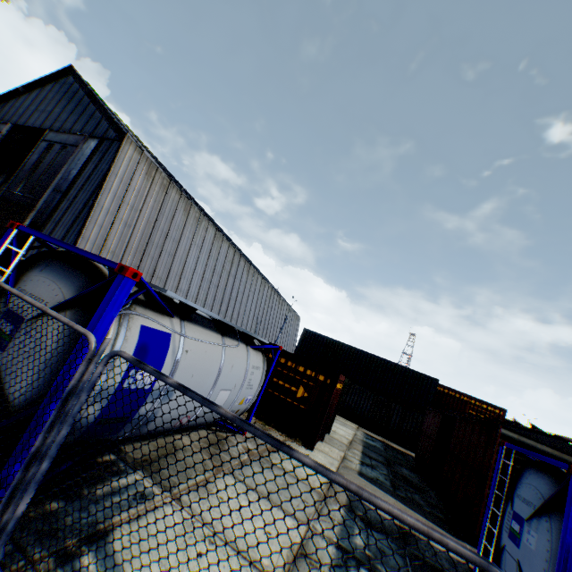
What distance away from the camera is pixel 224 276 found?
30.7 m

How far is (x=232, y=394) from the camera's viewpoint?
24.9 ft

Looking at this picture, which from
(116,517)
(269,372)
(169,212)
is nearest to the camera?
(116,517)

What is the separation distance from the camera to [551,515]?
4.78 metres

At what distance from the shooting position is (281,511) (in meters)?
5.66

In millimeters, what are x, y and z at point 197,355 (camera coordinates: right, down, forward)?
(-1789, 1394, 5754)

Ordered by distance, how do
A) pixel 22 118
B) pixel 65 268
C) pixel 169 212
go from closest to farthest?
1. pixel 65 268
2. pixel 169 212
3. pixel 22 118

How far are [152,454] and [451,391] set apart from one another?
26537 millimetres

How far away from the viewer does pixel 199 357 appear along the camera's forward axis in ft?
19.2

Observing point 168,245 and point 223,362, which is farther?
point 168,245

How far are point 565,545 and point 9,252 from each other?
9.75m

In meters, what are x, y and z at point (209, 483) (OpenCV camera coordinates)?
(-1.48, 3.83, 5.53)

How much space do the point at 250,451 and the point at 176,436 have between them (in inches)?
87.7

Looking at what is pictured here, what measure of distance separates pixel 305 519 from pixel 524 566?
3780 millimetres

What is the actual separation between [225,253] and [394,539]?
27.2m

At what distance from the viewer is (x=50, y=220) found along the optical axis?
17.8 m

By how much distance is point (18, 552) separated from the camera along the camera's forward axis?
283 centimetres

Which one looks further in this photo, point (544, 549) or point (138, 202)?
point (138, 202)

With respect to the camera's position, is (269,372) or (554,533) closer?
(554,533)

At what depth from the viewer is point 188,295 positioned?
991 inches

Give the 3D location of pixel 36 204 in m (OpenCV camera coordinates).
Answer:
(-16.19, -5.30, 18.53)

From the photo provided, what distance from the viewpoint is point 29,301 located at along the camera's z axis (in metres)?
3.49

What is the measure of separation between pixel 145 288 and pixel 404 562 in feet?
23.9
